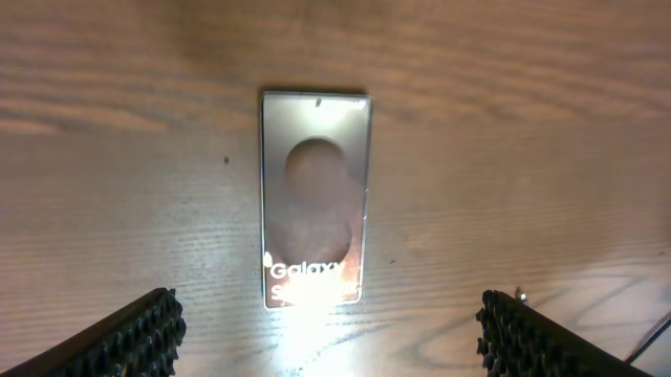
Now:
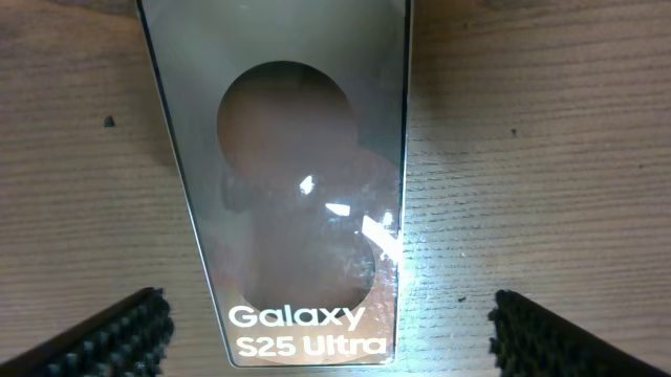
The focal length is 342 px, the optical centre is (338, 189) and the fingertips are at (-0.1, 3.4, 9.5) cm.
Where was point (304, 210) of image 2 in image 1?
[320, 207]
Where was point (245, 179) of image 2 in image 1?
[294, 190]
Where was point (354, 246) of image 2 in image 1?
[342, 226]
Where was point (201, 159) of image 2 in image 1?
[273, 180]
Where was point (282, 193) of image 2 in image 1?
[310, 197]
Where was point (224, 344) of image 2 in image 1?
[264, 291]
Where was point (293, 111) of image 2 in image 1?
[320, 159]
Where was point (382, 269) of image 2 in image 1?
[355, 239]
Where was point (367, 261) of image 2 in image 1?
[348, 234]
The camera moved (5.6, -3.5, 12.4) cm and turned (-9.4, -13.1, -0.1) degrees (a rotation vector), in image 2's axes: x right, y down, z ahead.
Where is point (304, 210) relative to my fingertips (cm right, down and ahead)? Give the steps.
In image 1: (320, 207)
Lens distortion: small
With the camera's turn undone = (320, 207) rotated by (9.4, 13.1, 0.1) degrees = (399, 150)
Parallax in x = 399 - 304 = 95 px
Pixels from centre = 399 - 338 = 61 px
Depth = (focal length * move right - pixels from centre * move ahead) / parallax = (342 * 5.6 - 61 * 12.4) / 95 = (1915.2 - 756.4) / 95 = 1158.8 / 95 = 12.2 cm
Right of the camera = (x - centre x) * depth / focal length = (304 - 338) * 12.2 / 342 = -1.2 cm
Down from the camera = (y - centre y) * depth / focal length = (210 - 189) * 12.2 / 342 = 0.7 cm
Offset = (right, down, depth) - fingertips = (-1.2, 0.7, 12.2) - (-0.1, 3.4, 9.5) = (-1.1, -2.7, 2.7) cm
Would the fingertips close on that exact spot? no
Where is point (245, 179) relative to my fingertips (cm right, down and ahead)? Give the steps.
In image 1: (294, 190)
Lens distortion: small
With the camera's turn undone = (294, 190) rotated by (9.4, 13.1, 0.1) degrees = (373, 133)
Parallax in x = 373 - 245 = 128 px
Pixels from centre = 373 - 338 = 35 px
Depth = (focal length * move right - pixels from centre * move ahead) / parallax = (342 * 5.6 - 35 * 12.4) / 128 = (1915.2 - 434) / 128 = 1481.2 / 128 = 11.6 cm
Right of the camera = (x - centre x) * depth / focal length = (245 - 338) * 11.6 / 342 = -3.2 cm
Down from the camera = (y - centre y) * depth / focal length = (179 - 189) * 11.6 / 342 = -0.3 cm
Offset = (right, down, depth) - fingertips = (-3.2, -0.3, 11.6) - (-0.1, 3.4, 9.5) = (-3.1, -3.7, 2.1) cm
Would the fingertips close on that exact spot? no
